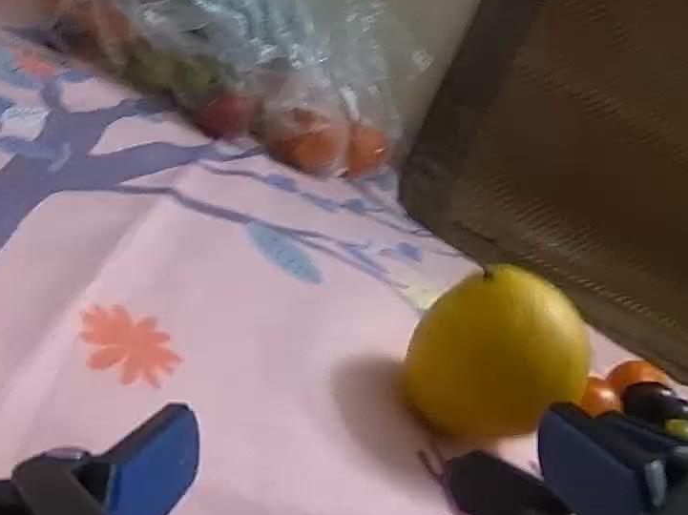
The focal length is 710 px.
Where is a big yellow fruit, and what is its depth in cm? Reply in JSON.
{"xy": [501, 345], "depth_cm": 22.6}
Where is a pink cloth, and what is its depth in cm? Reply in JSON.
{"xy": [8, 259], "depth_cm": 19.3}
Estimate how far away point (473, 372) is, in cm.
22.8
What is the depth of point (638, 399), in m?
0.297
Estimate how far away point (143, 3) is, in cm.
34.9
